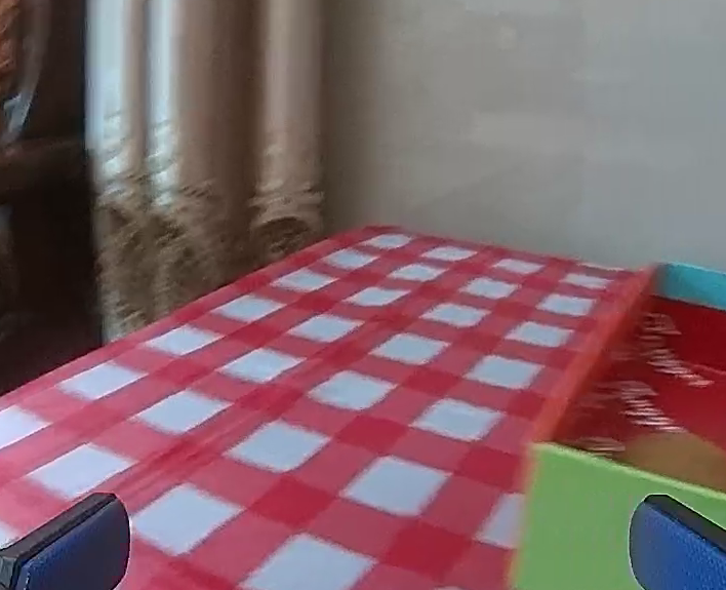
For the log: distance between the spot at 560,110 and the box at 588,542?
47.7 centimeters
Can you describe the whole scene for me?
A table covered with a red and white checkered cloth stands near a pale wall, with beige curtains hanging behind it on the left. On the right side of the table is an open box with colorful sides and a red interior. The tips of a gripper show at the bottom of the view.
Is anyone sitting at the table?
No, nobody is there.
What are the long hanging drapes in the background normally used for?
Covering a window and blocking light.
